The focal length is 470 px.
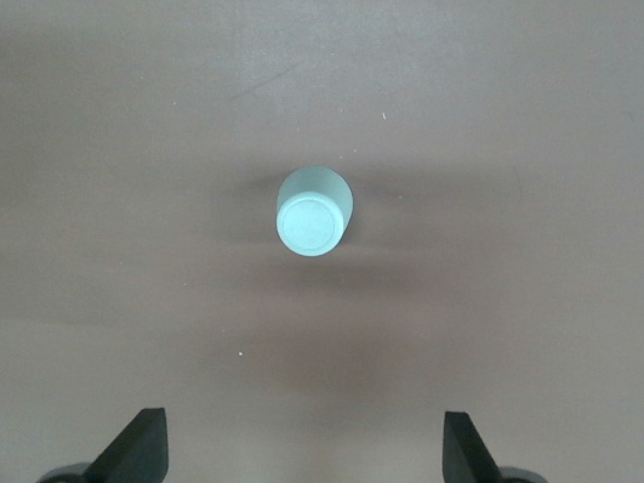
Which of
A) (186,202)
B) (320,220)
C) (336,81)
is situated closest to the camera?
(320,220)

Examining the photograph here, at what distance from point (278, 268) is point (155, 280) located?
132 millimetres

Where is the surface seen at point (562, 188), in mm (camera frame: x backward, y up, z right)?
(-456, 52, 239)

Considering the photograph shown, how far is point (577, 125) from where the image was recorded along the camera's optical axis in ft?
1.44

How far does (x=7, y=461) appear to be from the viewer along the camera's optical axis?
59.0cm

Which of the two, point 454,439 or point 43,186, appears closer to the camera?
point 454,439

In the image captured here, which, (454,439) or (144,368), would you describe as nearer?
(454,439)

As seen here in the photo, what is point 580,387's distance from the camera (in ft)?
1.72

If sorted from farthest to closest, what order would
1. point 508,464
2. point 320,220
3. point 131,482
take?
point 508,464
point 320,220
point 131,482

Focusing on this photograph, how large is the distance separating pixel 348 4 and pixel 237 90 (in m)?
0.13

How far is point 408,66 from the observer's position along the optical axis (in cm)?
42.9

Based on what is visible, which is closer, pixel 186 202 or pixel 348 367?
pixel 186 202

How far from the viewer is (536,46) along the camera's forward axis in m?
0.42

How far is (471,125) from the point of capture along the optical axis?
17.41 inches

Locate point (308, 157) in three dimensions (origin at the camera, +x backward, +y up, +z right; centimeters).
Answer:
(-45.8, 8.2, -1.3)

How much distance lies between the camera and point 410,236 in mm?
478

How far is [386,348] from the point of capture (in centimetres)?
51.9

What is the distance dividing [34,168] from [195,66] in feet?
0.63

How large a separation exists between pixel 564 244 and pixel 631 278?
0.285 ft

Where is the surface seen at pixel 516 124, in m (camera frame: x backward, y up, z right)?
(-0.440, 0.111, 0.185)

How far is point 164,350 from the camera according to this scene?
53.1 cm

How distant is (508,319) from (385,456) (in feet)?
0.75

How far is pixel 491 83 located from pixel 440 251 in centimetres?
16.9
